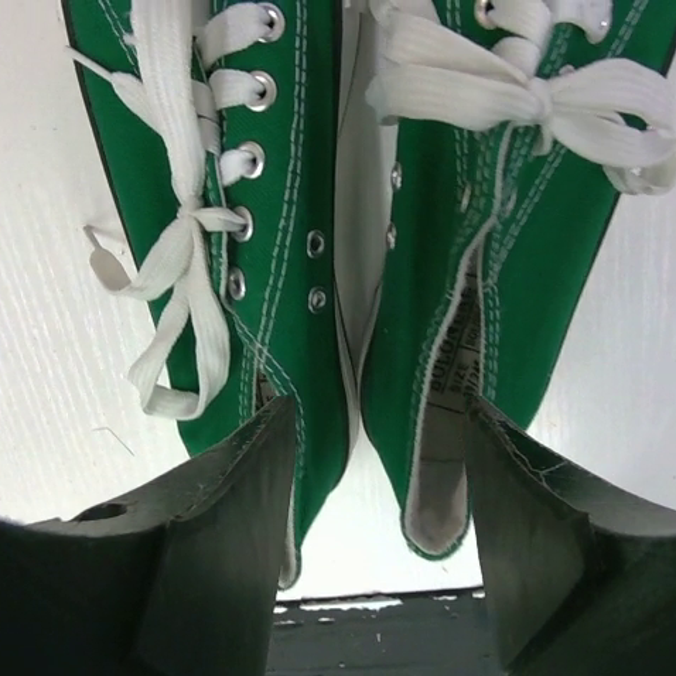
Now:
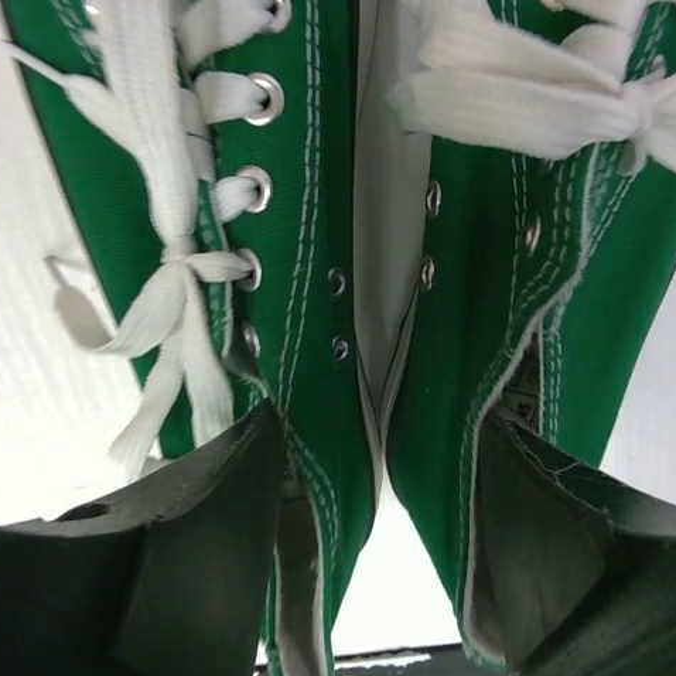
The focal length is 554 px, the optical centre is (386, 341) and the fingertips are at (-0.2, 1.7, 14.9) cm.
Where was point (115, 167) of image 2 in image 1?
[144, 144]
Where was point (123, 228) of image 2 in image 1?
[148, 191]
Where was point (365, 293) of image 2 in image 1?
[349, 263]
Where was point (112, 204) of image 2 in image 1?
[141, 172]
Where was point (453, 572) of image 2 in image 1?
[402, 484]
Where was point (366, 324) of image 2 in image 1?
[350, 290]
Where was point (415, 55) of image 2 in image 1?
[382, 55]
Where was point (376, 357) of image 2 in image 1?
[356, 318]
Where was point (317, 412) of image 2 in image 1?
[294, 343]
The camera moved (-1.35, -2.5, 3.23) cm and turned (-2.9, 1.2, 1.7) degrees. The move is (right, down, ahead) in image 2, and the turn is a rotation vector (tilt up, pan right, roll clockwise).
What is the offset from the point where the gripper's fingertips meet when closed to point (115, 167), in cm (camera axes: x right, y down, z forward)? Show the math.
Match in image 1: (144, 144)
Lens distortion: small
With the camera's turn undone = (144, 144) rotated by (2.9, -1.2, -1.7) degrees = (119, 117)
Shift in y = 117 - 167 = -50 px
Pixels from centre = 117 - 341 = -224 px
Depth = (focal length * move down - pixels from centre * move ahead) / shift = (554 * (-2.5) - (-224) * 3.23) / (-50) = (-1385 - (-723.52)) / (-50) = -661.48 / (-50) = 13.2 cm
Right of the camera = (x - centre x) * depth / focal length = (115 - 386) * 13.2 / 554 = -6.5 cm
Down from the camera = (y - centre y) * depth / focal length = (167 - 341) * 13.2 / 554 = -4.1 cm
Offset = (right, down, depth) - fingertips = (-6.5, -4.1, 13.2) - (-0.2, 1.7, 14.9) = (-6.3, -5.8, -1.7) cm
If I closed now, would that point be between the fingertips? no
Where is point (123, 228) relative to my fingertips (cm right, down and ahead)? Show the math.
Match in image 1: (148, 191)
Lens distortion: small
With the camera's turn undone = (148, 191) rotated by (2.9, -1.2, -1.7) degrees = (126, 166)
Shift in y = 166 - 228 = -62 px
Pixels from centre = 166 - 341 = -175 px
Depth = (focal length * move down - pixels from centre * move ahead) / shift = (554 * (-2.5) - (-175) * 3.23) / (-62) = (-1385 - (-565.25)) / (-62) = -819.75 / (-62) = 13.2 cm
Right of the camera = (x - centre x) * depth / focal length = (123 - 386) * 13.2 / 554 = -6.3 cm
Down from the camera = (y - centre y) * depth / focal length = (228 - 341) * 13.2 / 554 = -2.7 cm
Offset = (right, down, depth) - fingertips = (-6.3, -2.7, 13.2) - (-0.2, 1.7, 14.9) = (-6.1, -4.4, -1.7) cm
If I closed now, would that point be between the fingertips? no
